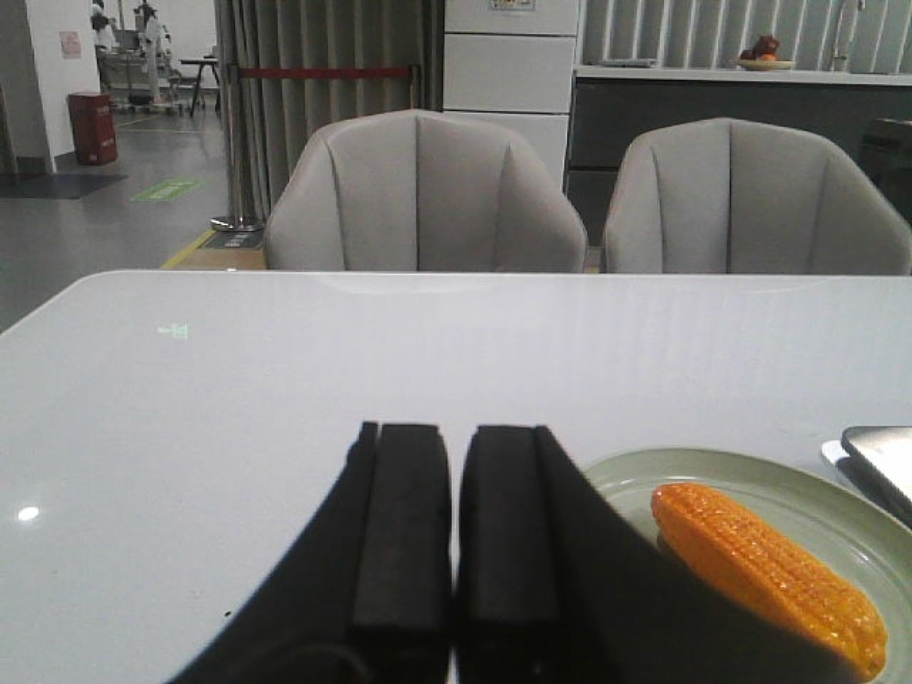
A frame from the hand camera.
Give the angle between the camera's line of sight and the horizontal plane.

About 23°

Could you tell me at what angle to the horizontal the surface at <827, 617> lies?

About 18°

